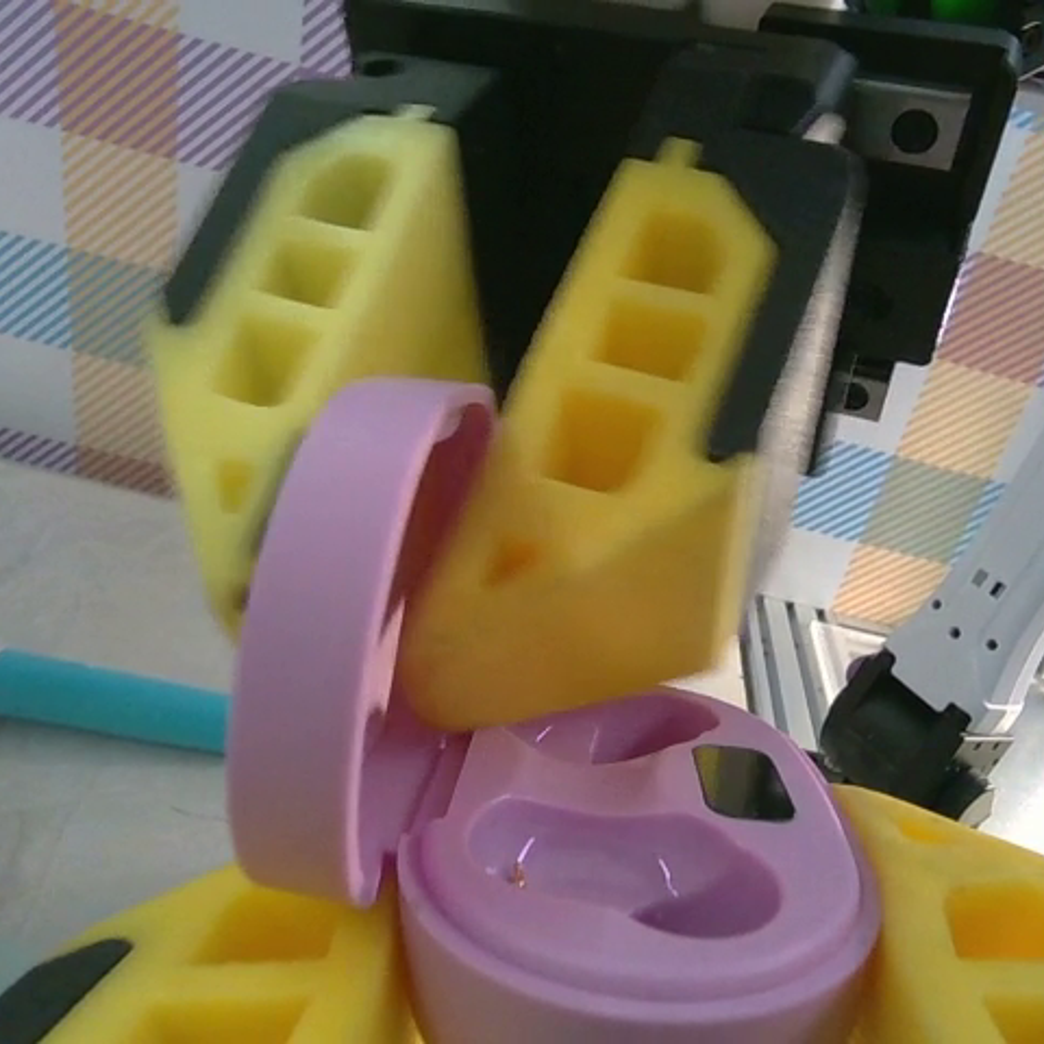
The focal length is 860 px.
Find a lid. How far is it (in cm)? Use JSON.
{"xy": [333, 762], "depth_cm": 6.1}
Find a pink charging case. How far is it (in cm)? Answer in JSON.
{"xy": [638, 868], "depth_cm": 7.9}
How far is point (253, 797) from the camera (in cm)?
6.1
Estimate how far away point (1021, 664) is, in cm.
40.8
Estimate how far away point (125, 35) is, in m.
0.612
